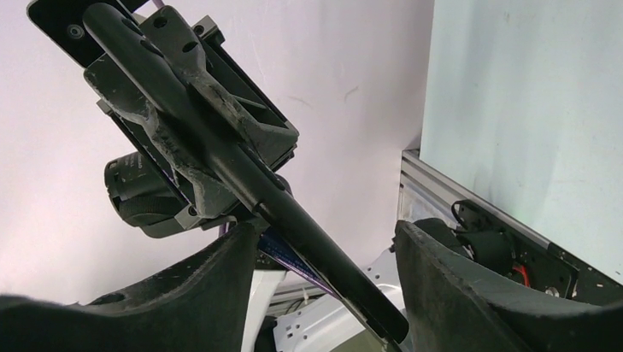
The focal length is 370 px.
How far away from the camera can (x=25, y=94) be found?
553 mm

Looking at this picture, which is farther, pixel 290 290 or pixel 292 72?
pixel 290 290

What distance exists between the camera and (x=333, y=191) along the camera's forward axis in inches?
29.31

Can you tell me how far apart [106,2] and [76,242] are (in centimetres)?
56.8

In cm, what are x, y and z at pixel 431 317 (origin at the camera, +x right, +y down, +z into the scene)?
(3.1, 3.7, 9.2)

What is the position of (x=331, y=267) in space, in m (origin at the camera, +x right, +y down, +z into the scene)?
(0.006, 0.029, 0.116)

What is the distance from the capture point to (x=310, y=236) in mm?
117

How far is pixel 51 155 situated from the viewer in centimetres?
59.0

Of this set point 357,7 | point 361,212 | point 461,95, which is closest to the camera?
point 461,95

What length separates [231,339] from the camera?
0.342 feet

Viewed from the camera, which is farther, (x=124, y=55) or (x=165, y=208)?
(x=165, y=208)

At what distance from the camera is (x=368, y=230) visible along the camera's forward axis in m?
0.80

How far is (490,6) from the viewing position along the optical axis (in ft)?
1.53

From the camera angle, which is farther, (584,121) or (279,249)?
(584,121)

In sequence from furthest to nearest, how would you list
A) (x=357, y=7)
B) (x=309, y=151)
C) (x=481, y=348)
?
(x=309, y=151) → (x=357, y=7) → (x=481, y=348)

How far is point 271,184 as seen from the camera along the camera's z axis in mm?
120

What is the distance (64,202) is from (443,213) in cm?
63.4

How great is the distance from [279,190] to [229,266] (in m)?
0.03

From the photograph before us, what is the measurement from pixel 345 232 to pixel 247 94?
621 mm

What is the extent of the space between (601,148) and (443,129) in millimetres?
267

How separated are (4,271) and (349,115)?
0.66 meters

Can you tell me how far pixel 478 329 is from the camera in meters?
0.07

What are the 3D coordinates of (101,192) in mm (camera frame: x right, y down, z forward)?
(-353, 28, 630)
